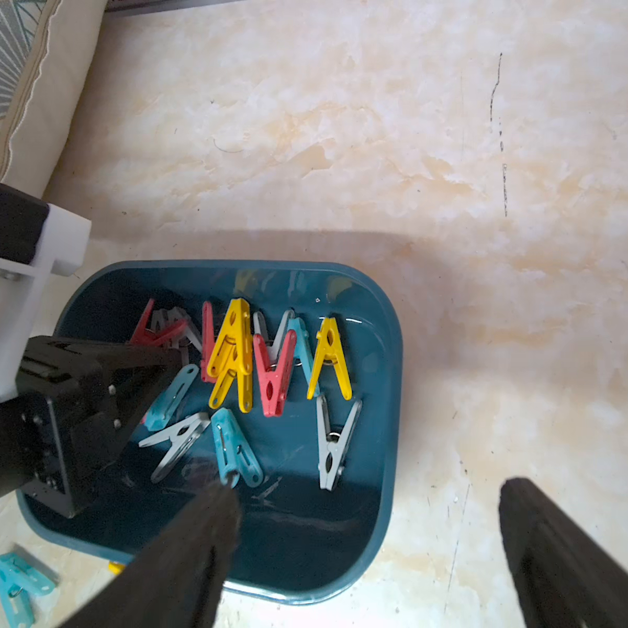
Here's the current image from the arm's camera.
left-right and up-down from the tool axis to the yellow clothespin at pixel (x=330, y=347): It's 1 inch left and 2 inches down.
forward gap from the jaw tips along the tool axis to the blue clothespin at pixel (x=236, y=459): 4 inches.
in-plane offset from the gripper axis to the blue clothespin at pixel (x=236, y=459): You'd move 3 inches left and 4 inches down.
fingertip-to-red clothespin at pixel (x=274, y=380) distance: 6 inches.
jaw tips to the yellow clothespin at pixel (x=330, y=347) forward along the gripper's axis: 6 inches.
